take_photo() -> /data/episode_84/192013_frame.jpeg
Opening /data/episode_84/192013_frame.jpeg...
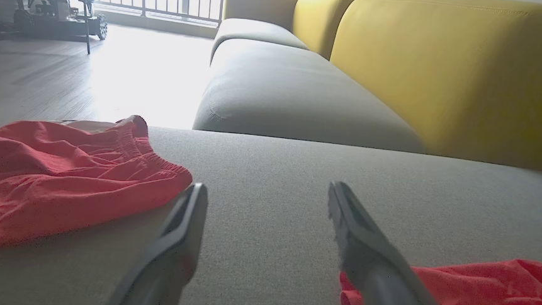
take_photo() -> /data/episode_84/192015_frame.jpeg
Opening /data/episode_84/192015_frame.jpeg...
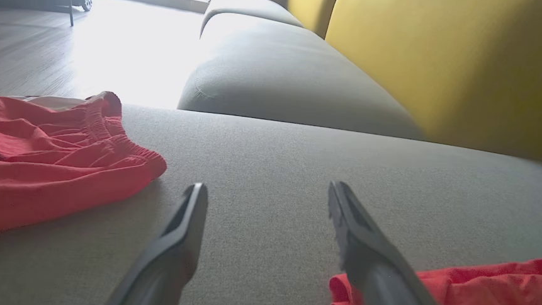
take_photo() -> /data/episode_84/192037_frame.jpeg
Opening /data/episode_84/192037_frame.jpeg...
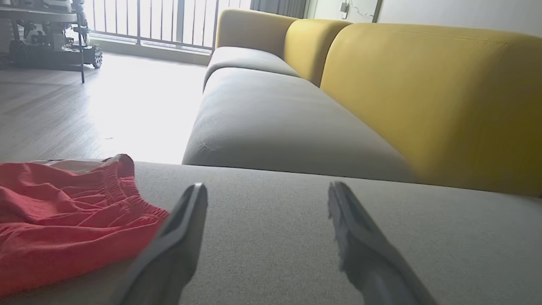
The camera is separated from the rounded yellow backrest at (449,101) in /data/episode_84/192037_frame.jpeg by 72.6 centimetres.
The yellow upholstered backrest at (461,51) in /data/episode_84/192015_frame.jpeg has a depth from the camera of 67.8 centimetres.
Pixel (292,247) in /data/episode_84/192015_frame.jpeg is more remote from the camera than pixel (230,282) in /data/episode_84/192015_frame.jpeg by 3.6 centimetres.
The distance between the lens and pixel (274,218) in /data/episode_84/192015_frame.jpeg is 27.6 centimetres.
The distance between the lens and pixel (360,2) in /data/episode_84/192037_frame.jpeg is 191.7 centimetres.
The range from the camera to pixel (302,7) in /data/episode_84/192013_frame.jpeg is 217.5 centimetres.
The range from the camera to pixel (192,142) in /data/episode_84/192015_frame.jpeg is 36.3 centimetres.
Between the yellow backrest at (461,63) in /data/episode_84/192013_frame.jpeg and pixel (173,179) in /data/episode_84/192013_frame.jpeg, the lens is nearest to pixel (173,179) in /data/episode_84/192013_frame.jpeg.
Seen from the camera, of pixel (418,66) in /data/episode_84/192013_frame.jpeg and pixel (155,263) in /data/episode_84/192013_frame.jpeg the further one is pixel (418,66) in /data/episode_84/192013_frame.jpeg.
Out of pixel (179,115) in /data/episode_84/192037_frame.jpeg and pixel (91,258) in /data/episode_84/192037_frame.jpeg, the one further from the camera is pixel (179,115) in /data/episode_84/192037_frame.jpeg.
